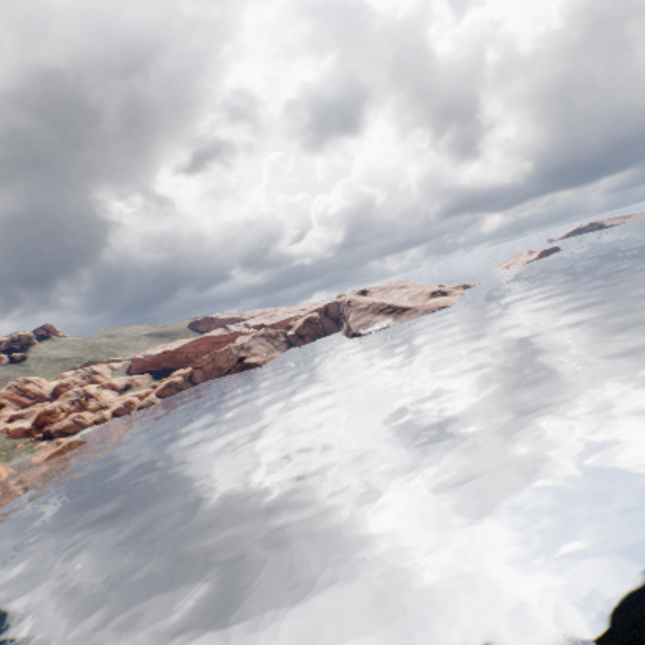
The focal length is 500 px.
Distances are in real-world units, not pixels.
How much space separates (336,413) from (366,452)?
17.0m

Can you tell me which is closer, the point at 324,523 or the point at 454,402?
the point at 324,523

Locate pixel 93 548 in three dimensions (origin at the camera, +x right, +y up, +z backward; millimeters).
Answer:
(-20329, -20214, -45489)

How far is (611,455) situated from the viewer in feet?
106

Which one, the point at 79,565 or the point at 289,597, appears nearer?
the point at 289,597

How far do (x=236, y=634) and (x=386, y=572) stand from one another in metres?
8.62

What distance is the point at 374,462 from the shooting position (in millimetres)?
44137

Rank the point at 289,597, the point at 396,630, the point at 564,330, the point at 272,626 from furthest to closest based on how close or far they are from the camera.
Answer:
the point at 564,330, the point at 289,597, the point at 272,626, the point at 396,630

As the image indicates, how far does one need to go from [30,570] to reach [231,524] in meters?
19.7

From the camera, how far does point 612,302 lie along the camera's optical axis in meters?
76.2

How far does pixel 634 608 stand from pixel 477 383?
37.6 m

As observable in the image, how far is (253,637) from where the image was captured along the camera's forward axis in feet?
85.5

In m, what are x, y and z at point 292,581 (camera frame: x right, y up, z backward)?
(-1.73, -15.47, -30.05)

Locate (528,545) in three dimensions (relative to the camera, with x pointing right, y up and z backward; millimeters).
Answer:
(10830, -11759, -26119)

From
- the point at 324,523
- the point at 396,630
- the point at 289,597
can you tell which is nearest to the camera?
the point at 396,630

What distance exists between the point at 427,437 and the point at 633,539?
22.5m

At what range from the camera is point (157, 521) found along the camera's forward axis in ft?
154

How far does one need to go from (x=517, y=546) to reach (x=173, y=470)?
46486 mm

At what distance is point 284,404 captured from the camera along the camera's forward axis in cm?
7917

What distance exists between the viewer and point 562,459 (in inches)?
1332

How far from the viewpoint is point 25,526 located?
5891 centimetres

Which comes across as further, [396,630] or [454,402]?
[454,402]

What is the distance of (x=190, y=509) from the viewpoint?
155 ft
